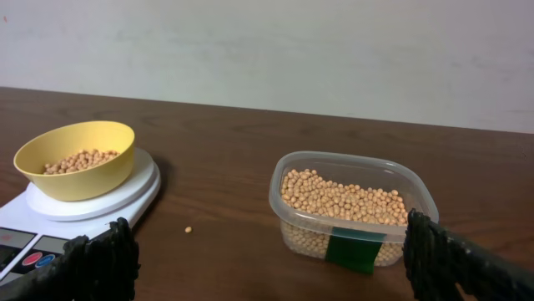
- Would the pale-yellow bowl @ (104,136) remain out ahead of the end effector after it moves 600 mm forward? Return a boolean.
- False
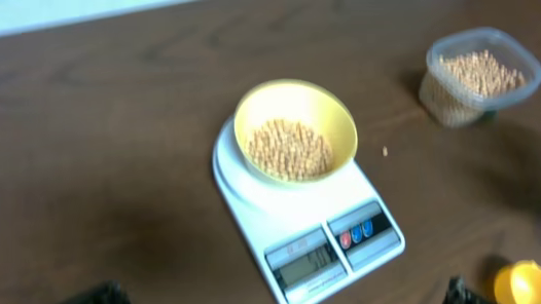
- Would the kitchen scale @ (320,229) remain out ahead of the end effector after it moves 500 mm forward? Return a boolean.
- False
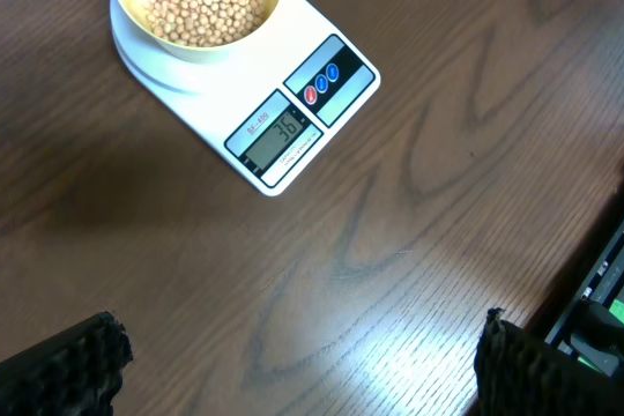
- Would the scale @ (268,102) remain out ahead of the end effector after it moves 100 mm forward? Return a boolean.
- True
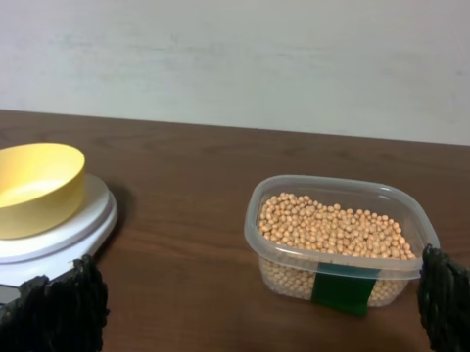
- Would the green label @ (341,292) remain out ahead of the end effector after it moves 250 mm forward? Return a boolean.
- False
